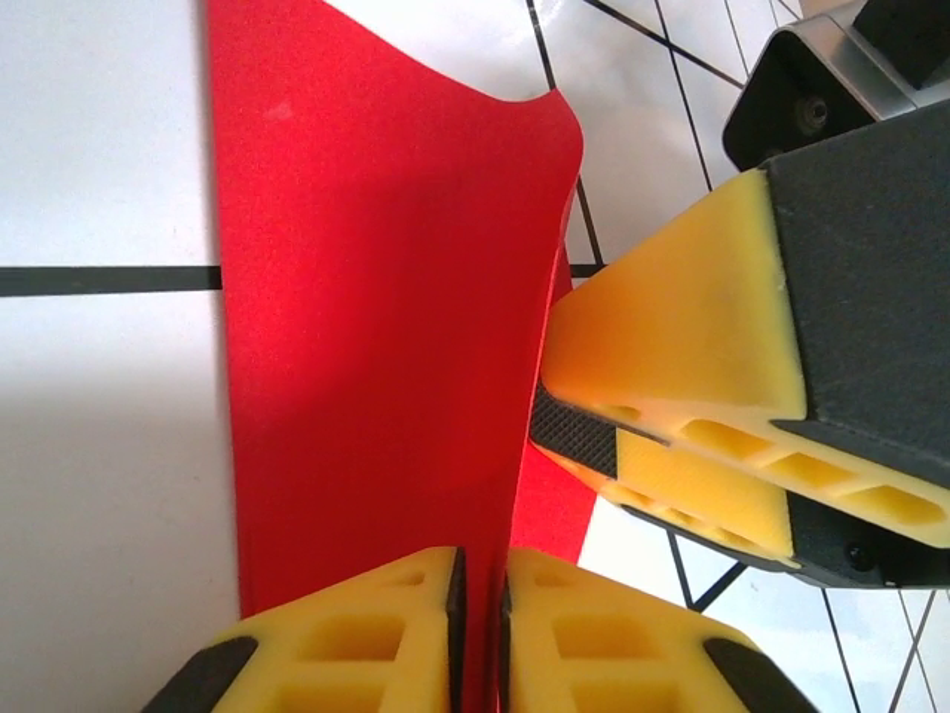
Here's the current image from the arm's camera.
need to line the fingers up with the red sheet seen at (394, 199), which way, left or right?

left

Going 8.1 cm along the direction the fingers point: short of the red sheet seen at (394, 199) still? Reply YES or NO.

NO

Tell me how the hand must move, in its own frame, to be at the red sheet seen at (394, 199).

left: 1.8 cm / up: 4.8 cm / forward: 5.3 cm

